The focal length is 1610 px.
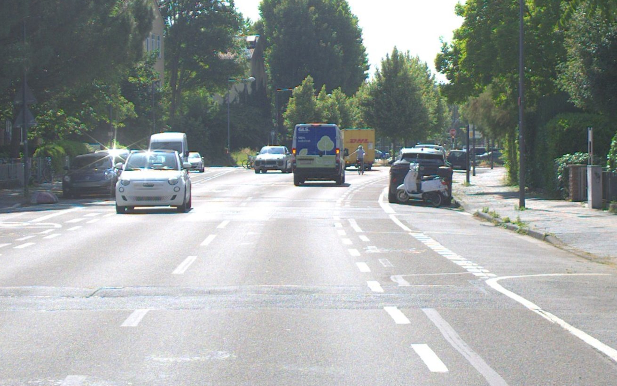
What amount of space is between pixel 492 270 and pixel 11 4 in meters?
31.6

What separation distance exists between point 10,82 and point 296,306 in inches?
1397

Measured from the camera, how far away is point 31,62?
49.4 metres

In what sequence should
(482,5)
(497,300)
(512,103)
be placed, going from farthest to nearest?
(512,103)
(482,5)
(497,300)

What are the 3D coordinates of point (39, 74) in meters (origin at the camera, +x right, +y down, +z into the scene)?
(-8.53, -3.74, 50.99)

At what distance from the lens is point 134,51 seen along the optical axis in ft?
190

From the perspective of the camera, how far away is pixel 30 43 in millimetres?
50260

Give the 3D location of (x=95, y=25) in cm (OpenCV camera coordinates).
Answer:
(-730, -569, 5495)

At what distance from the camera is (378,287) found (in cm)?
1746

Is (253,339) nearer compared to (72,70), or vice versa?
(253,339)

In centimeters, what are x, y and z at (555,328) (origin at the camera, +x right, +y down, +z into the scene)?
(208, 113, 1363)

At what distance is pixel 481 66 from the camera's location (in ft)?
178

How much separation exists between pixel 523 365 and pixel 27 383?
3441 mm

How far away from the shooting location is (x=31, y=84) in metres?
59.8

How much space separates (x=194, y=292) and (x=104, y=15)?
39545 mm

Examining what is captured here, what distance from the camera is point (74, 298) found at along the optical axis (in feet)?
52.5

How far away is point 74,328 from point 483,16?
41.8 meters

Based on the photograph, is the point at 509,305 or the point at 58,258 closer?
the point at 509,305

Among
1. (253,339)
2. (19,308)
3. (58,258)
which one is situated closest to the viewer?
(253,339)

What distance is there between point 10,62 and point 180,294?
34364mm

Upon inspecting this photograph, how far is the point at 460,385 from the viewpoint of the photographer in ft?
33.5

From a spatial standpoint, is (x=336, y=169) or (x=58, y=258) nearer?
(x=58, y=258)

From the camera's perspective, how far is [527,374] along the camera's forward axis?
35.2 feet
